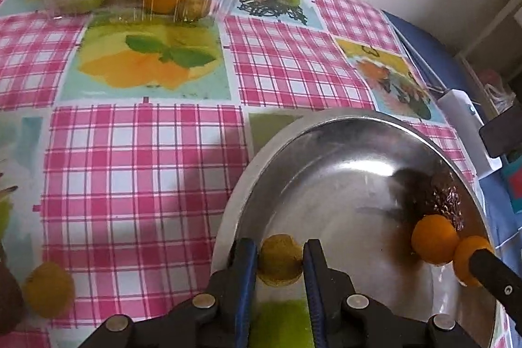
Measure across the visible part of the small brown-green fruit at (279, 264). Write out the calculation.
Physical size ≈ 2.5 cm
Edges: (279, 233), (279, 286)
Apparent size = 286 − 233 = 53 px
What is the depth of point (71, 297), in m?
0.096
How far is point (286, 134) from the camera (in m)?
0.154
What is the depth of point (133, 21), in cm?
19.0
